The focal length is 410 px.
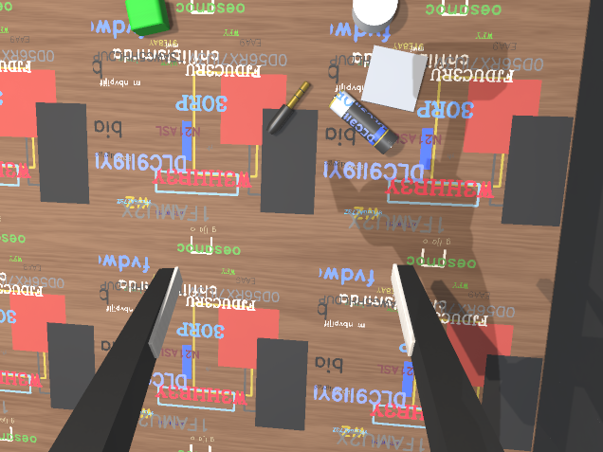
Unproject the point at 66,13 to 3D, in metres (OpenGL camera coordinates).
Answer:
(-0.235, 0.213, -0.412)

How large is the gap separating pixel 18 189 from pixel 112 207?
0.348ft

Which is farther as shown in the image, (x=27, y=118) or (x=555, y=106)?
(x=27, y=118)

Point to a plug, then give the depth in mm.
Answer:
(285, 110), 395 mm

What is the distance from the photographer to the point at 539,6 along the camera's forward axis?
1.228ft

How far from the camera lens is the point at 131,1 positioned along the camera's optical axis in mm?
384

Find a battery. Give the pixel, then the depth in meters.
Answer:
[362, 121], 0.382 meters

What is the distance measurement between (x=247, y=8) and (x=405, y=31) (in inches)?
5.99

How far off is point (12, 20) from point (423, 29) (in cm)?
40.9

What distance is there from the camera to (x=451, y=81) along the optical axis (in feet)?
1.279

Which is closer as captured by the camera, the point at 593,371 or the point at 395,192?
the point at 395,192

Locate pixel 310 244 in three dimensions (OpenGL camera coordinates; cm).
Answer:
(0.9, -2.0, -42.3)

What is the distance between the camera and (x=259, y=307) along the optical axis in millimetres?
437

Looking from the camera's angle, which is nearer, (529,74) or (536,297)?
(529,74)

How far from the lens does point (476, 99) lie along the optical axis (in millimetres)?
390

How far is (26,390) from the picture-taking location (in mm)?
476

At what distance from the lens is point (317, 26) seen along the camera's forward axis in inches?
15.48

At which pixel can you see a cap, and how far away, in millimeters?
(374,13), 366 millimeters

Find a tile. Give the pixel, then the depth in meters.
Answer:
(393, 79), 0.391 meters

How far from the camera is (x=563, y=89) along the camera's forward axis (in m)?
0.382

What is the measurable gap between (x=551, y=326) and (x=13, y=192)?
95.9 centimetres
